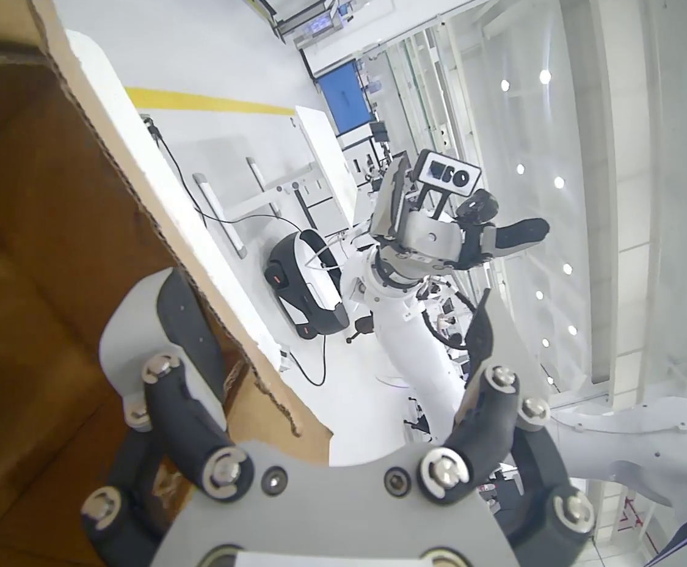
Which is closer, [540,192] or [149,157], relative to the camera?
[149,157]

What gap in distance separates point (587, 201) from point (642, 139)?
1541 millimetres

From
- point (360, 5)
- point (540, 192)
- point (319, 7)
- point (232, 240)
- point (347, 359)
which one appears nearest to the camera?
point (232, 240)

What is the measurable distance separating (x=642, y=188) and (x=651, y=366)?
3.567 metres

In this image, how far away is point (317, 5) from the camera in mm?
4561

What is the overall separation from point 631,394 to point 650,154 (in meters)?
5.137

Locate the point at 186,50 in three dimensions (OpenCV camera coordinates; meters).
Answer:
(-1.070, -1.583, 1.828)

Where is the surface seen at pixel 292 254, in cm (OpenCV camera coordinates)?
(-30.6, -17.5, 174.8)

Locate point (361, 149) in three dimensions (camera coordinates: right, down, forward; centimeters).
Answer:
(16.3, -121.1, 260.4)

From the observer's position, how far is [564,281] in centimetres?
672.9

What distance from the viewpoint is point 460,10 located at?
5.486m

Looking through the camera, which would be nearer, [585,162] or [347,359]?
[347,359]

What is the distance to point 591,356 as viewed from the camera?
6.741 meters

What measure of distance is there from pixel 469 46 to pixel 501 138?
2.284 metres

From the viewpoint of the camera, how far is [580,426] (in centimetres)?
40.0

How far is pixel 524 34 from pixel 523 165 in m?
2.909

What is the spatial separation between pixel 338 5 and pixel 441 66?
296.5cm

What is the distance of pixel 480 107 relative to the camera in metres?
7.014

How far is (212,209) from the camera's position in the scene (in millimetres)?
1508

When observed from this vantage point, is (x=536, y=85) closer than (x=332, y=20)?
No

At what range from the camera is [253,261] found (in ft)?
5.781

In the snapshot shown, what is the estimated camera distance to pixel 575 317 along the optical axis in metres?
6.760

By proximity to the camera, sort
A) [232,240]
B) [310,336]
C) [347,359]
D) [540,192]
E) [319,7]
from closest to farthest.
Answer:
[232,240]
[310,336]
[347,359]
[319,7]
[540,192]
